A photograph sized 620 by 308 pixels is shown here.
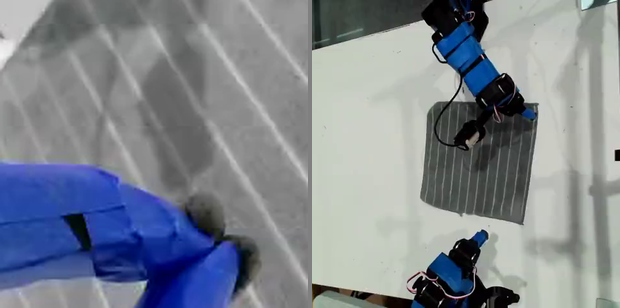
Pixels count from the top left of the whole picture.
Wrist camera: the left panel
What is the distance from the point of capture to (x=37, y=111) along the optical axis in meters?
0.44

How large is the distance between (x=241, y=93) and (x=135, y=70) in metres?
0.08

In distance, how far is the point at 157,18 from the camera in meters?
0.37

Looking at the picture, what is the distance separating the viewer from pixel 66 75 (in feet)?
1.40

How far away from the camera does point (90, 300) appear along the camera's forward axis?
36.7 cm

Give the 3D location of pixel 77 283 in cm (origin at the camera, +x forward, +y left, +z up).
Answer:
(37.7, 3.8, -6.6)

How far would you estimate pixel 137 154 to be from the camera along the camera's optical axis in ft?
1.19

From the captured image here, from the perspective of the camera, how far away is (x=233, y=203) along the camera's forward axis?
1.009 feet

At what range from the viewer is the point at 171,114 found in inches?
13.77

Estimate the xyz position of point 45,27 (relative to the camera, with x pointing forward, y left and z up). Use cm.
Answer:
(45.5, 6.4, 7.5)

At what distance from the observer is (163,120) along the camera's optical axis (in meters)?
0.35

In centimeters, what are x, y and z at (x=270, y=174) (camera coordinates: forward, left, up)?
(29.5, -4.8, -0.8)

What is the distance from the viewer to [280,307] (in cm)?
27.7
